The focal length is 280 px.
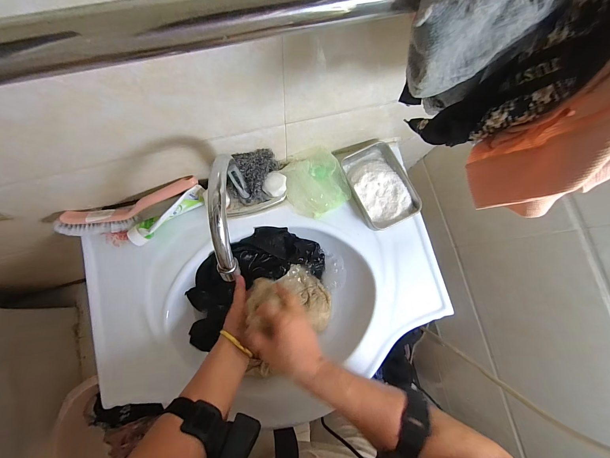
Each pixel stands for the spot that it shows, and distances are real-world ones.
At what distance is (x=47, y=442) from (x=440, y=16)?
1.446 m

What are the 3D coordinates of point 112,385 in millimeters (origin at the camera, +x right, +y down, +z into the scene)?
(-303, 247, 436)

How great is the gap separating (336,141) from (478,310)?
1.773ft

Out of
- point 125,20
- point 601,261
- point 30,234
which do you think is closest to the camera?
point 125,20

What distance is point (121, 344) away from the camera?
452 mm

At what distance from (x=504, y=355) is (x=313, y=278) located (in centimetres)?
46.8

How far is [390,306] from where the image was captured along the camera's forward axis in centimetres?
49.2

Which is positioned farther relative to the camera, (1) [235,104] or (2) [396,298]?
(2) [396,298]

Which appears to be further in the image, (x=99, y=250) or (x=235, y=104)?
(x=99, y=250)

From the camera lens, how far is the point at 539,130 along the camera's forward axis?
149 millimetres

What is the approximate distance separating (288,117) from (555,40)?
292mm

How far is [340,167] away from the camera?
0.497 m

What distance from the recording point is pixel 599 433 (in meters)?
0.451

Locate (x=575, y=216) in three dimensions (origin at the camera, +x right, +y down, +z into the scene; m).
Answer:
(0.385, -0.018, 0.393)

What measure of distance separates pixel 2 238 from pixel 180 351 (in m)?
0.769

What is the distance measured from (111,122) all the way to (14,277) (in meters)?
0.946

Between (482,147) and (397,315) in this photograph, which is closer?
(482,147)

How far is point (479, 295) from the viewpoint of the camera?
65.3 cm

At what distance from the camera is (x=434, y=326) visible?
89.4cm

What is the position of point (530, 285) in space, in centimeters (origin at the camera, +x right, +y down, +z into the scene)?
(41.3, 10.4, 50.6)

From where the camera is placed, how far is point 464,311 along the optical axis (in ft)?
2.366

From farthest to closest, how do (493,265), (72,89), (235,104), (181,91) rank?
1. (493,265)
2. (235,104)
3. (181,91)
4. (72,89)

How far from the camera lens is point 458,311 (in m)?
0.739
